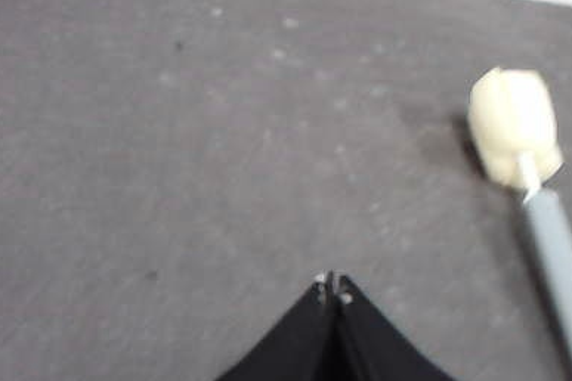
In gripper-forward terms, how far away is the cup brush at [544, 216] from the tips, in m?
Around 0.225 m.
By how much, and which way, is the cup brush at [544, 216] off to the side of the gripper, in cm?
11.7 cm to the right.
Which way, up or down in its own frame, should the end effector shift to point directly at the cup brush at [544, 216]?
Down.
